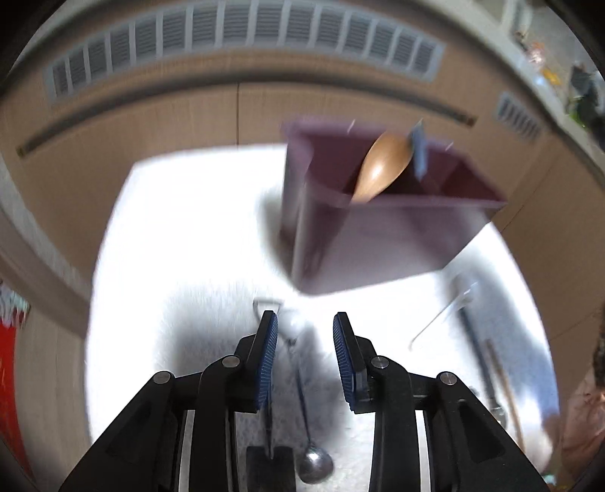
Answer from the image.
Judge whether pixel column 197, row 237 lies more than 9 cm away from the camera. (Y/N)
Y
